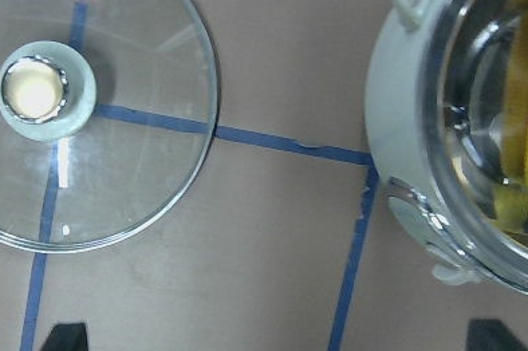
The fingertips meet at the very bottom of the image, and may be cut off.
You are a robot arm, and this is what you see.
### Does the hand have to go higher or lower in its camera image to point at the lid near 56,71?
up

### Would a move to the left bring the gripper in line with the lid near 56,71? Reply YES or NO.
YES

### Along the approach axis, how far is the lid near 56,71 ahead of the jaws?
264 mm

